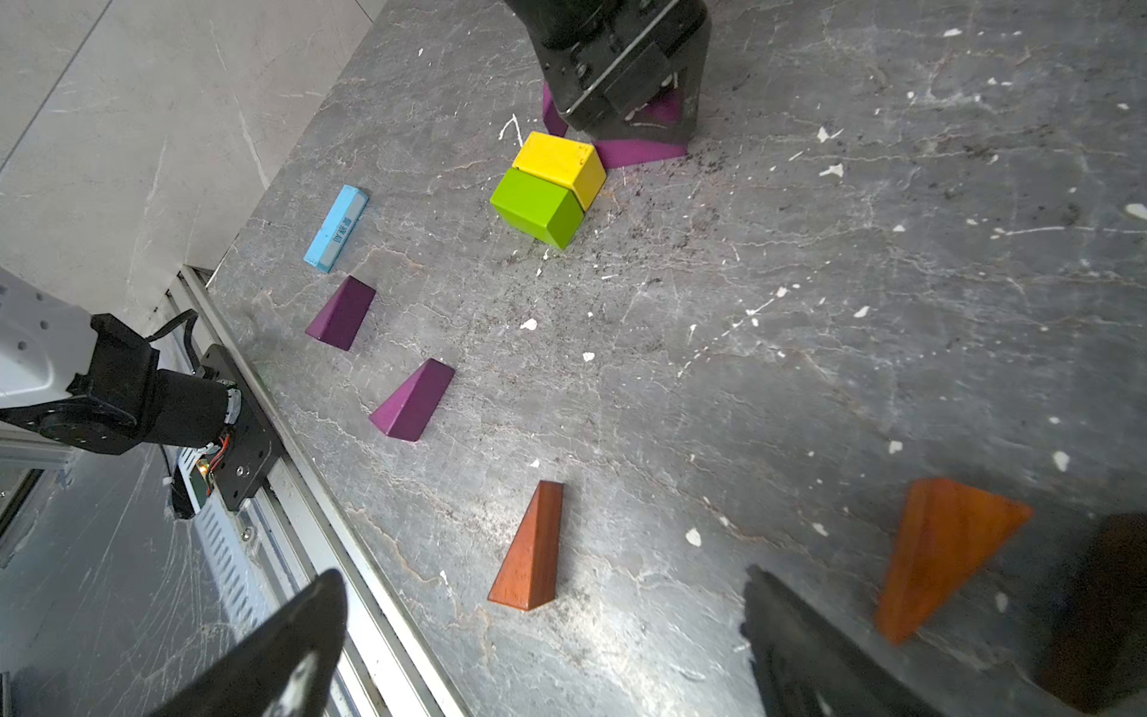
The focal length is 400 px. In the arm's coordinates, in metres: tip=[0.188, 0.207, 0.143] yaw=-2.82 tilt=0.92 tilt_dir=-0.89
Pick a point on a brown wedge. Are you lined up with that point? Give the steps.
Brown wedge: at (530, 546)
Spot straight below the gripper: (661, 557)
Offset right in the image ≈ -0.062 m
Offset up in the image ≈ 0.004 m
Image right, in the arm's axes = (cos(yaw), sin(yaw)) = (cos(-2.82), sin(-2.82)) = (-0.949, -0.316)
Image up, in the arm's axes = (-sin(yaw), cos(yaw)) = (0.316, -0.949)
Move = offset right × image right + offset up × image up = -0.062 × (-0.949, -0.316) + 0.004 × (0.316, -0.949) = (0.060, 0.016) m
New position = tip + move = (0.188, 0.207) + (0.060, 0.016) = (0.248, 0.223) m
Length of the move = √(0.060² + 0.016²) = 0.062 m
Lined up (within 0.02 m)? 0.062 ≥ 0.02, so no
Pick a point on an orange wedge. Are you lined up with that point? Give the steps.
Orange wedge: at (944, 552)
Spot straight below the gripper: (661, 557)
Offset right in the image ≈ 0.105 m
Offset up in the image ≈ 0.005 m
Image right, in the arm's axes = (cos(yaw), sin(yaw)) = (cos(-2.82), sin(-2.82)) = (-0.949, -0.316)
Image up, in the arm's axes = (-sin(yaw), cos(yaw)) = (0.316, -0.949)
Move = offset right × image right + offset up × image up = 0.105 × (-0.949, -0.316) + 0.005 × (0.316, -0.949) = (-0.098, -0.038) m
New position = tip + move = (0.188, 0.207) + (-0.098, -0.038) = (0.090, 0.169) m
Length of the move = √((-0.098)² + (-0.038)²) = 0.105 m
Lined up (within 0.02 m)? 0.105 ≥ 0.02, so no
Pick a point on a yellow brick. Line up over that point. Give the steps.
Yellow brick: at (561, 165)
Spot straight below the gripper: (661, 557)
Offset right in the image ≈ -0.040 m
Offset up in the image ≈ 0.227 m
Image right, in the arm's axes = (cos(yaw), sin(yaw)) = (cos(-2.82), sin(-2.82)) = (-0.949, -0.316)
Image up, in the arm's axes = (-sin(yaw), cos(yaw)) = (0.316, -0.949)
Move = offset right × image right + offset up × image up = -0.040 × (-0.949, -0.316) + 0.227 × (0.316, -0.949) = (0.110, -0.203) m
New position = tip + move = (0.188, 0.207) + (0.110, -0.203) = (0.298, 0.004) m
Length of the move = √(0.110² + (-0.203)²) = 0.231 m
Lined up already (within 0.02 m)? 0.231 ≥ 0.02, so no
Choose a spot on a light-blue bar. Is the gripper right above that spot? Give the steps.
Light-blue bar: at (337, 229)
Spot straight below the gripper: (661, 557)
Offset right in the image ≈ -0.293 m
Offset up in the image ≈ 0.273 m
Image right, in the arm's axes = (cos(yaw), sin(yaw)) = (cos(-2.82), sin(-2.82)) = (-0.949, -0.316)
Image up, in the arm's axes = (-sin(yaw), cos(yaw)) = (0.316, -0.949)
Move = offset right × image right + offset up × image up = -0.293 × (-0.949, -0.316) + 0.273 × (0.316, -0.949) = (0.364, -0.166) m
New position = tip + move = (0.188, 0.207) + (0.364, -0.166) = (0.552, 0.041) m
Length of the move = √(0.364² + (-0.166)²) = 0.400 m
Lined up (within 0.02 m)? 0.400 ≥ 0.02, so no
